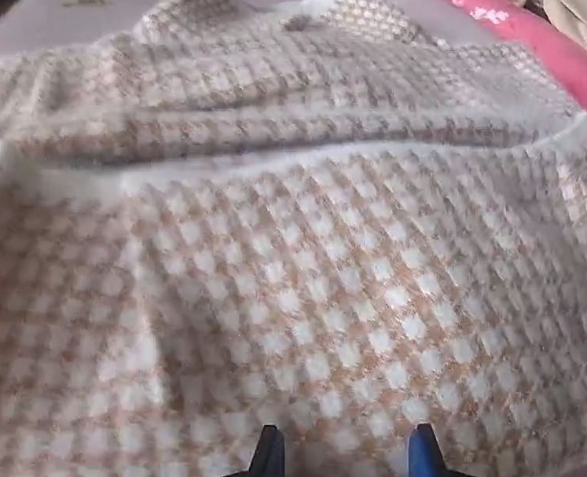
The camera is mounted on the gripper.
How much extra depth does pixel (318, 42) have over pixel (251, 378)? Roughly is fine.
approximately 191 millimeters
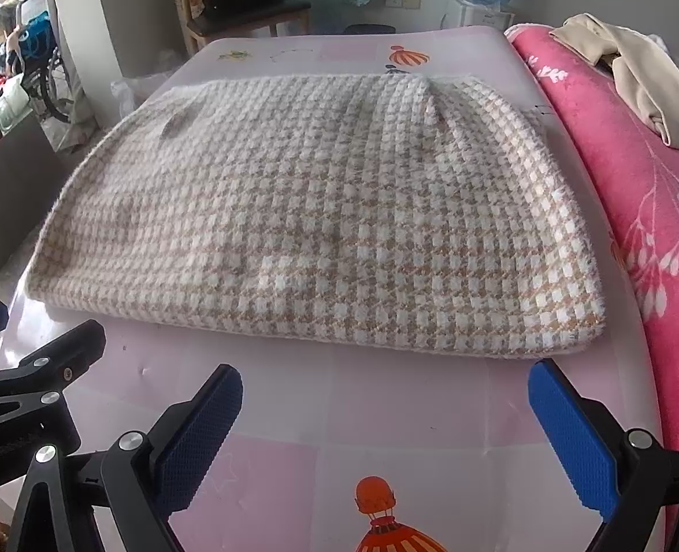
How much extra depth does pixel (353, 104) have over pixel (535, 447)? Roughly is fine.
approximately 112 millimeters
